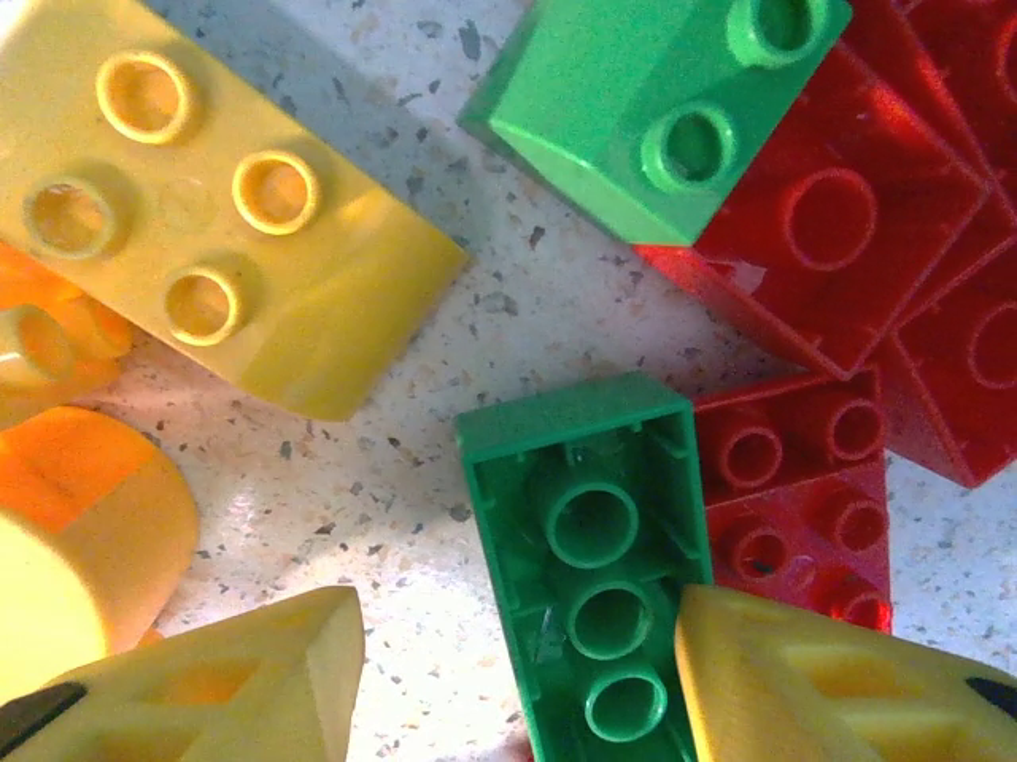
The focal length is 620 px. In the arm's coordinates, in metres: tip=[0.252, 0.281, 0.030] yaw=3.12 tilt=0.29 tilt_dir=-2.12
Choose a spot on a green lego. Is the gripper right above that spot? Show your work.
Green lego: pixel (580, 472)
Where the gripper would land: (520, 618)
Error right in the picture ≈ 0.009 m
Error up in the picture ≈ 0.023 m
Picture right, in the arm's axes = (cos(yaw), sin(yaw)) = (cos(3.12), sin(3.12)) = (-1.000, 0.022)
Picture up, in the arm's axes = (-sin(yaw), cos(yaw)) = (-0.022, -1.000)
Move = error right × picture right + error up × picture up = 0.009 × (-1.000, 0.022) + 0.023 × (-0.022, -1.000) = (-0.010, -0.023) m
Goal = tip + move = (0.252, 0.281) + (-0.010, -0.023) = (0.242, 0.258) m
Length of the move = √((-0.010)² + (-0.023)²) = 0.025 m
Lined up (within 0.02 m)? 0.025 ≥ 0.02, so no
